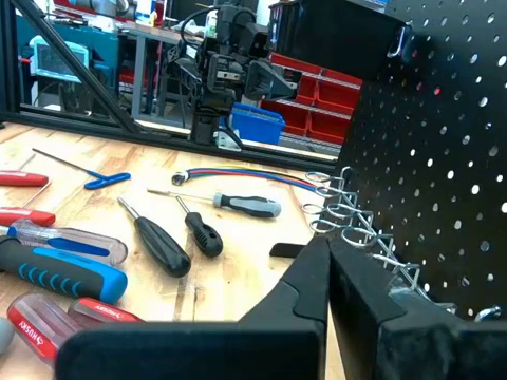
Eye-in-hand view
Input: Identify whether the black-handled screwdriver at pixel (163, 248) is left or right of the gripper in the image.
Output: left
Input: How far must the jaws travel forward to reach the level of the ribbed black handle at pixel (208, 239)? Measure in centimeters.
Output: Roughly 24.7cm.
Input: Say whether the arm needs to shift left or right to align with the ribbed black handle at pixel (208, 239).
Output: Left.
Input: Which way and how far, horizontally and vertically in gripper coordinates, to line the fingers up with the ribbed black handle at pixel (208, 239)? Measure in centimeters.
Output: You'd move 10.8cm left and 13.2cm down.
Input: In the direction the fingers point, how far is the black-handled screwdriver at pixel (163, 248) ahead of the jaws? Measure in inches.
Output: Estimated 8.1in.
